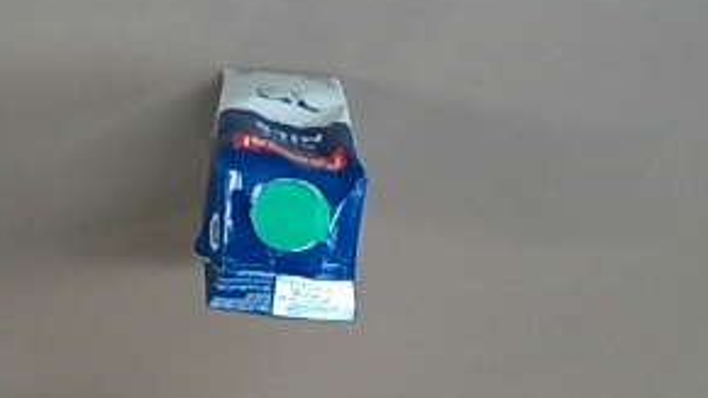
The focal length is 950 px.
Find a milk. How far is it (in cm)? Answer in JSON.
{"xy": [284, 199], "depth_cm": 42.2}
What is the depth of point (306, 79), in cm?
58.8
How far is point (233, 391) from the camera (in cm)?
66.0
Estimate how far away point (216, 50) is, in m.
0.606
